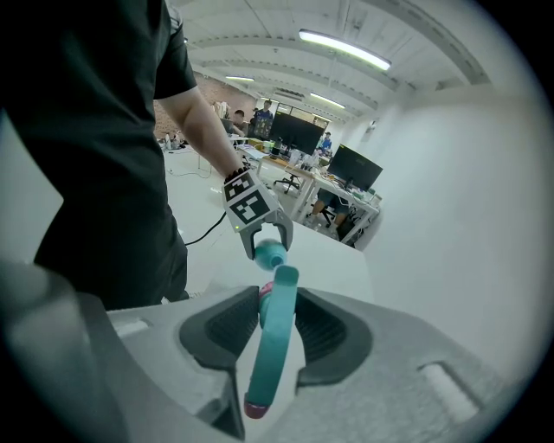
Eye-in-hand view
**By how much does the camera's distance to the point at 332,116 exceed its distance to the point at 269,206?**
Subtracting the depth of the point at 269,206 from that of the point at 332,116 gives 3.77 m.

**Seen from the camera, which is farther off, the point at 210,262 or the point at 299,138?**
Between the point at 210,262 and the point at 299,138, the object deeper in the scene is the point at 299,138.

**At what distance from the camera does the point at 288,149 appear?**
The z-distance from the camera to the point at 288,149 is 1.38 m.

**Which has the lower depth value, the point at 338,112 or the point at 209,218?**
Of the point at 338,112 and the point at 209,218, nearest the camera position is the point at 209,218.

